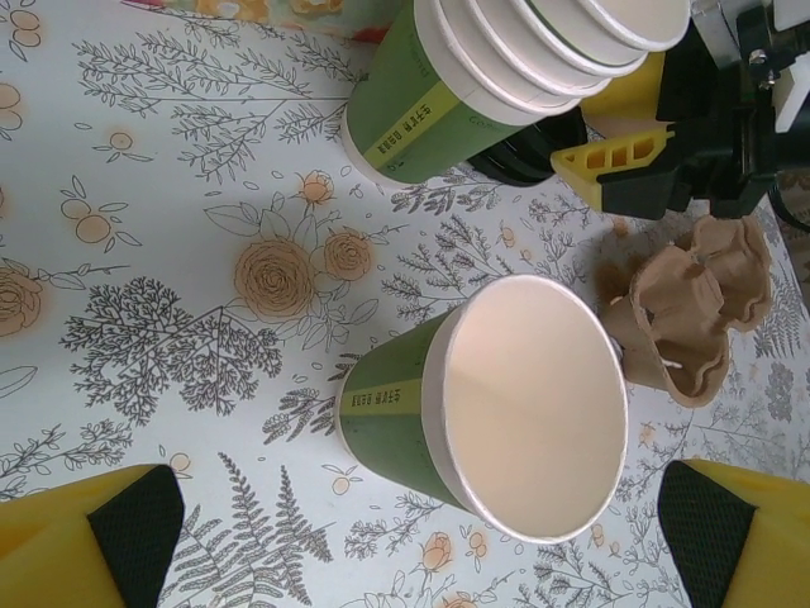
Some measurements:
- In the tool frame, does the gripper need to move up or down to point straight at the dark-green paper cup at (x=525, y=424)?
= down
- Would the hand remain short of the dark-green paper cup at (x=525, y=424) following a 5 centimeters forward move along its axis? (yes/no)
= yes
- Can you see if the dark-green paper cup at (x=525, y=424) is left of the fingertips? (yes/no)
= no
